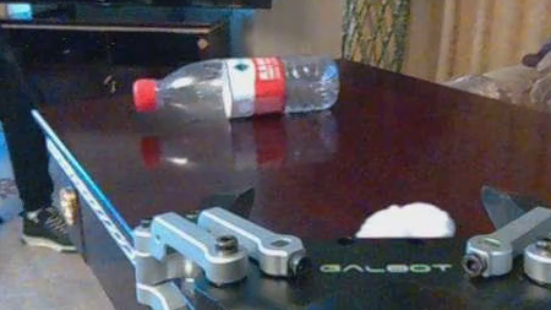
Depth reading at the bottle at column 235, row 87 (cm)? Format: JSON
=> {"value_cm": 48.2}
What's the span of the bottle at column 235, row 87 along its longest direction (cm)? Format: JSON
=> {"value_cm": 20.6}
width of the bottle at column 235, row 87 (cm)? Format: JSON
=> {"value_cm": 5.9}
